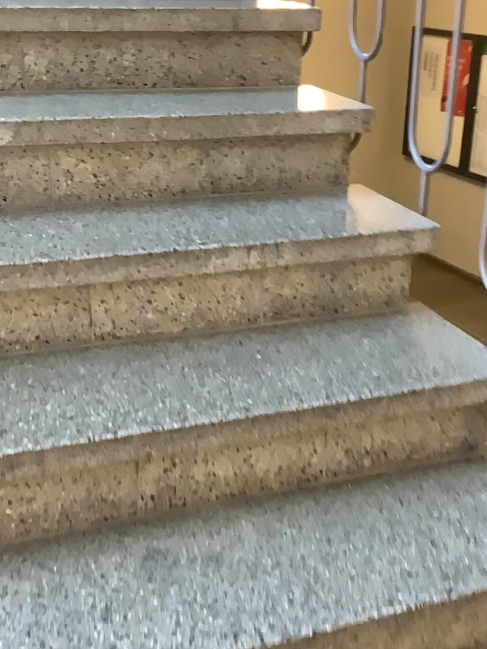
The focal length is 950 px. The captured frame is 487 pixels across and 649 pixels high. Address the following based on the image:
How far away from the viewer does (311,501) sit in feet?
4.92

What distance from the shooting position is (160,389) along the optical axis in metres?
1.47

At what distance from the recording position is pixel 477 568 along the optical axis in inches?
51.7

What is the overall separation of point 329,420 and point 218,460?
186mm

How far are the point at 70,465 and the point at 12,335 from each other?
12.9 inches

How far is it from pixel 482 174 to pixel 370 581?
2.41 feet

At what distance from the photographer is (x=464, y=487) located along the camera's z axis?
1541mm

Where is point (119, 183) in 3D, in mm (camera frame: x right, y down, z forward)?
(-236, -268, 1841)

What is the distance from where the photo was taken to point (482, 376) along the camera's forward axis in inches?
61.7

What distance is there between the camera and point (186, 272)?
1.62 metres

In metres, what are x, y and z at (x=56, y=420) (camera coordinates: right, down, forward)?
(-0.27, 0.14, 1.37)

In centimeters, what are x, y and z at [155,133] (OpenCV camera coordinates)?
(-17, -36, 185)

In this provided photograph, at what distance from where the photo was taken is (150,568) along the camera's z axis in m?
1.31

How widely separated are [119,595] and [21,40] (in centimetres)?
123

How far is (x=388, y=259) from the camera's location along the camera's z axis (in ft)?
5.75

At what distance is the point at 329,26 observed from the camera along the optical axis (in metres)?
2.07
